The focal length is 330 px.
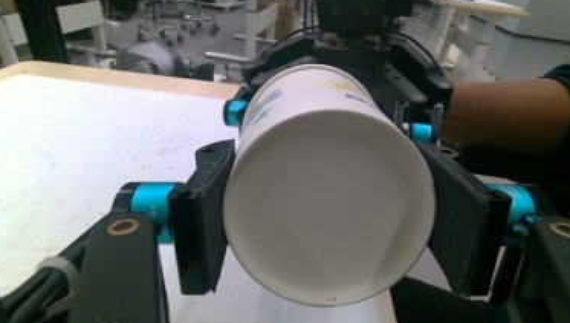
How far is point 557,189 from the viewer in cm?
34.9

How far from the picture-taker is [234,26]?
3.88 metres

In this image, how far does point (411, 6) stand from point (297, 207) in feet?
0.55

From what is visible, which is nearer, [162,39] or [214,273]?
[214,273]

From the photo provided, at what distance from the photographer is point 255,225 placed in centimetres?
8.3

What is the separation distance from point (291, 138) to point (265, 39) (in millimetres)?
3482

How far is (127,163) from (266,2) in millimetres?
3163

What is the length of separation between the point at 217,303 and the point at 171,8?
161.42 inches

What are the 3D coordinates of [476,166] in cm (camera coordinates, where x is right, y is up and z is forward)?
(20.2, -0.5, 34.3)

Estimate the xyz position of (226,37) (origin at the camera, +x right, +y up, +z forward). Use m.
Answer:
(-0.595, 1.273, 3.409)

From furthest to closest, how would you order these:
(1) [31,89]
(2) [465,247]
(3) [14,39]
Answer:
(3) [14,39] → (1) [31,89] → (2) [465,247]

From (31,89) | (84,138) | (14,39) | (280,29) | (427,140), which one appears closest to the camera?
(427,140)

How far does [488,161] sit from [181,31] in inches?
140.22

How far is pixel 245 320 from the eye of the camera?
21.2 centimetres

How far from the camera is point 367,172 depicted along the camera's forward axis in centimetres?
7.9

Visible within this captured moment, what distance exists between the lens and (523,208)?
7.4 centimetres

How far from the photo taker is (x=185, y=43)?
10.025 ft

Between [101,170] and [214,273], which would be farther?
[101,170]

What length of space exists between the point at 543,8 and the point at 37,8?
5.10 metres

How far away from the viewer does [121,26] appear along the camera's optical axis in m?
3.32

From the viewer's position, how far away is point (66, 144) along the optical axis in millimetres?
362

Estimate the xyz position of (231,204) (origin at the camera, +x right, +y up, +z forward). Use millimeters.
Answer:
(-13, -11, 82)

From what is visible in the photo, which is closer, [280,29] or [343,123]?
[343,123]
